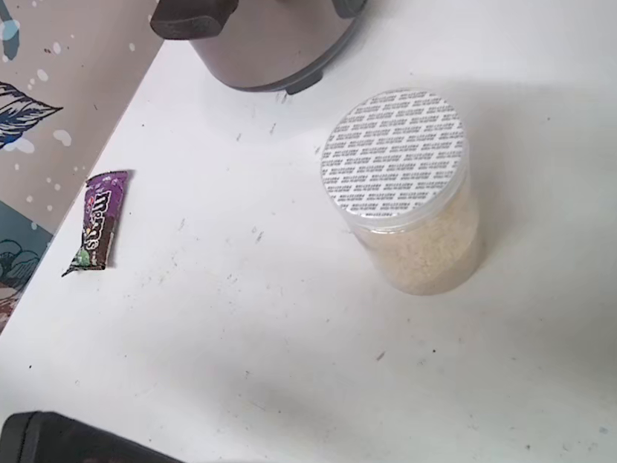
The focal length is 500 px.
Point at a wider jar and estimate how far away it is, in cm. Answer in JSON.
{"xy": [398, 180], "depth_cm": 28.5}
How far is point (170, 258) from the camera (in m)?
0.518
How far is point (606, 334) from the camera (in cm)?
31.4
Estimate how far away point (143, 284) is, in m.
0.522
